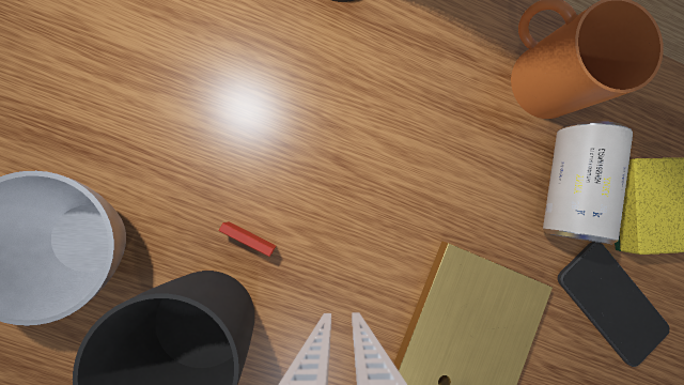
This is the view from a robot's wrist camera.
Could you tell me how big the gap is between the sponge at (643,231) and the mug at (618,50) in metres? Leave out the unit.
0.083
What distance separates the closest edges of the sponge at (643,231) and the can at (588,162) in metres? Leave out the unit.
0.026
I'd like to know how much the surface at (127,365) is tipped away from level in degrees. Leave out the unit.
87
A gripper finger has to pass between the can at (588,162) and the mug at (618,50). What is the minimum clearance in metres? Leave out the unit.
0.015
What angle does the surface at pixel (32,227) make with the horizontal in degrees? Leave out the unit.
63
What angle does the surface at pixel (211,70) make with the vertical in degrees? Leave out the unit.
90
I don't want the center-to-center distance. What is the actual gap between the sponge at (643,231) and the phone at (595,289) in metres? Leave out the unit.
0.012
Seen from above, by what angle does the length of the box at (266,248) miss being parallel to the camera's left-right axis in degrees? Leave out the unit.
28
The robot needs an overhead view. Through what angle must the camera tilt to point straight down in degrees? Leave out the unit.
6
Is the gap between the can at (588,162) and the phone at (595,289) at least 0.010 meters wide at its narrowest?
Yep
